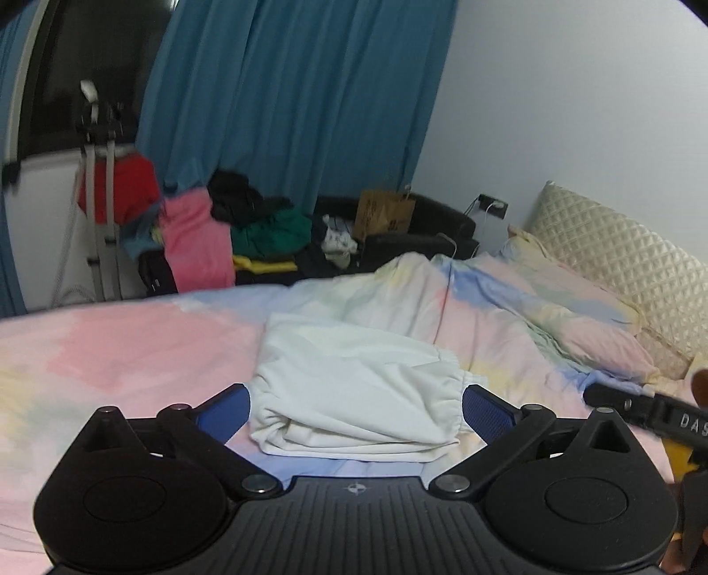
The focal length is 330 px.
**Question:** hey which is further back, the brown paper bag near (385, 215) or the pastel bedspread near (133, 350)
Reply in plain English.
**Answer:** The brown paper bag is further away.

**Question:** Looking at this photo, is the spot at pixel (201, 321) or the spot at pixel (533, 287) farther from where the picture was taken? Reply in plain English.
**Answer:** I think the spot at pixel (533, 287).

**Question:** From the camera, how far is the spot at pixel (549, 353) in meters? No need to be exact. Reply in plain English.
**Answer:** Roughly 0.8 m from the viewpoint.

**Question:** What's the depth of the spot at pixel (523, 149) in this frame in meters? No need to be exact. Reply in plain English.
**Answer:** The spot at pixel (523, 149) sits about 1.3 m away.

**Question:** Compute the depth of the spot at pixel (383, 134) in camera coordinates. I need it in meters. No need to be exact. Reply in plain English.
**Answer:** Roughly 1.6 m.

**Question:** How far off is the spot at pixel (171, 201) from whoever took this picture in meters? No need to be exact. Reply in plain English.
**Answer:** 1.2 m or so.

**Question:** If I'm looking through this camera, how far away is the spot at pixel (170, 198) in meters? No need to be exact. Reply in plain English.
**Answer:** The spot at pixel (170, 198) sits about 1.3 m away.

